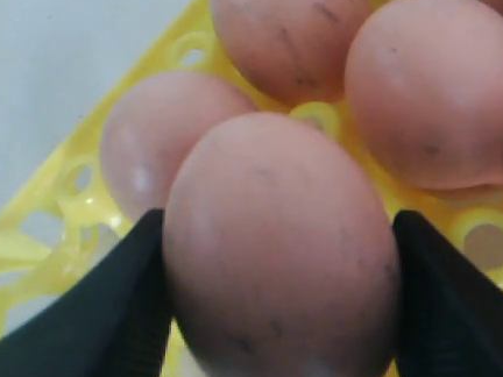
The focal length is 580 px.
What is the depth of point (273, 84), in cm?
15.2
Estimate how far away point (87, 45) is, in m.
0.254
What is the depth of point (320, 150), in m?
0.098
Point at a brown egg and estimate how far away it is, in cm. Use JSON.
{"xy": [280, 251], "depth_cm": 8.7}
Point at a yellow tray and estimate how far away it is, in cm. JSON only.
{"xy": [45, 246], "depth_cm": 18.7}
